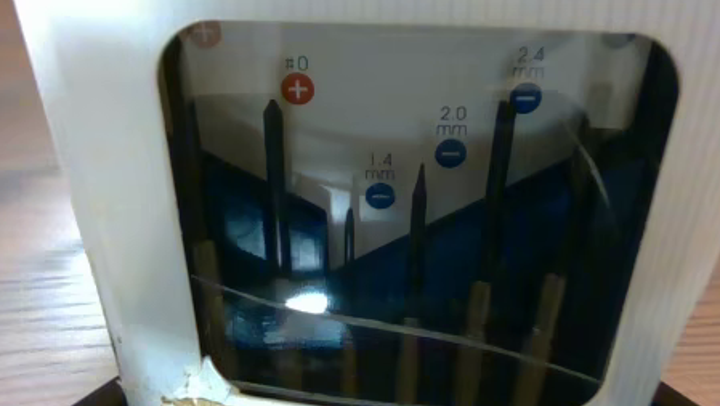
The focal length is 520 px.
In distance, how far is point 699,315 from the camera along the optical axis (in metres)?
0.162

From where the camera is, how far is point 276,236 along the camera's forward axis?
0.071 m

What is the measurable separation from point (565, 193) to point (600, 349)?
0.019 meters

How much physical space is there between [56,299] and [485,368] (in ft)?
0.430

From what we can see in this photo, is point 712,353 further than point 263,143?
Yes

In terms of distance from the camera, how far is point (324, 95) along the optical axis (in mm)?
66

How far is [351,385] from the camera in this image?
0.068 metres

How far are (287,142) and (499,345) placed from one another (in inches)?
1.53

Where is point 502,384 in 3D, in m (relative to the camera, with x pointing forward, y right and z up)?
(0.066, 0.018, -0.023)

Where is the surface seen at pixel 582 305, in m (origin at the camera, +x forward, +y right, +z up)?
(0.063, 0.028, -0.013)

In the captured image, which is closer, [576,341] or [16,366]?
[576,341]

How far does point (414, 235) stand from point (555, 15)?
35 mm

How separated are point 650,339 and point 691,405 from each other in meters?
0.018

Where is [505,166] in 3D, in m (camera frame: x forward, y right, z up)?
(0.067, 0.019, 0.005)

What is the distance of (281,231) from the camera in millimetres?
71

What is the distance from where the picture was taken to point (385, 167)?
7.0 centimetres

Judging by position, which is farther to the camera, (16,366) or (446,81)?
(16,366)

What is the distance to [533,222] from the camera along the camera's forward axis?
68 mm

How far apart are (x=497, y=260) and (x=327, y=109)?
0.099 feet

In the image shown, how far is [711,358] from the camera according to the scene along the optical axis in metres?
0.169

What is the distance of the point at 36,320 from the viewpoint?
0.152 m
